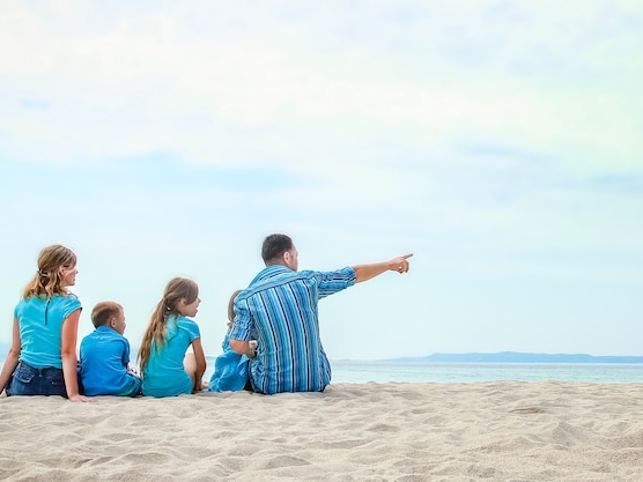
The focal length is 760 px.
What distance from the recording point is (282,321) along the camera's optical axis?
18.7 ft

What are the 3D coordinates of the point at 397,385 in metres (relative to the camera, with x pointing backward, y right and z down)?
(-7.05, 0.70, 1.34)

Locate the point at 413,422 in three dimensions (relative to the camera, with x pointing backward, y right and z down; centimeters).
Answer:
(-433, 52, 104)

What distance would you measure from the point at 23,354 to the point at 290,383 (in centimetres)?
201

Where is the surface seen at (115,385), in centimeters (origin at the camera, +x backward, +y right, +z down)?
(-578, -157, 110)

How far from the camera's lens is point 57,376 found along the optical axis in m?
5.60

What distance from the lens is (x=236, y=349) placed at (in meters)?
5.76

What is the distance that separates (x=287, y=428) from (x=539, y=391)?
3.01 m

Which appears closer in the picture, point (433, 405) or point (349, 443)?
point (349, 443)

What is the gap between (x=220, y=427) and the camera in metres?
4.14

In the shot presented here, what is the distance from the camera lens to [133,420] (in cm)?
439

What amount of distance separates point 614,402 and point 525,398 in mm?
637

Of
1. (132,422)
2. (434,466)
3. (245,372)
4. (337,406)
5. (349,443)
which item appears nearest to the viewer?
(434,466)

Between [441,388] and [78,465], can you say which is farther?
[441,388]

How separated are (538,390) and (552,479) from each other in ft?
12.2

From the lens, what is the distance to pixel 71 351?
547 cm

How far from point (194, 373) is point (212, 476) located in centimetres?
331

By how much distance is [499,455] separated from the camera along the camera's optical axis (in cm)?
327

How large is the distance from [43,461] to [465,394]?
3.70 metres

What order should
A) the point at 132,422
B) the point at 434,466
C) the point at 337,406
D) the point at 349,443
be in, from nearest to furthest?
1. the point at 434,466
2. the point at 349,443
3. the point at 132,422
4. the point at 337,406

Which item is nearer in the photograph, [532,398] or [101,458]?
[101,458]

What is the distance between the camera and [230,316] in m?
6.40

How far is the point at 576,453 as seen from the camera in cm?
335
